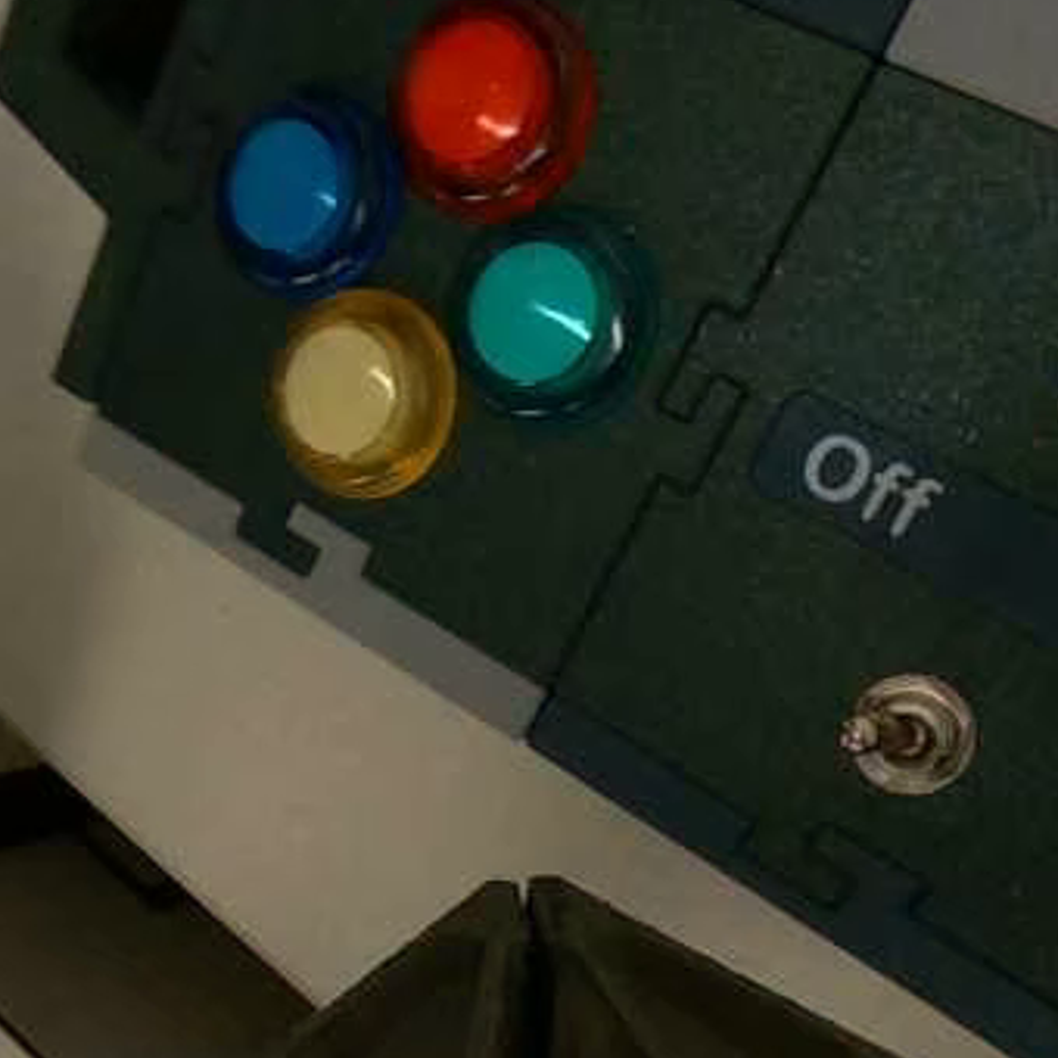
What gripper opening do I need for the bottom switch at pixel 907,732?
2 centimetres or so.

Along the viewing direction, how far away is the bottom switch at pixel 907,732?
Roughly 18 centimetres from the viewpoint.

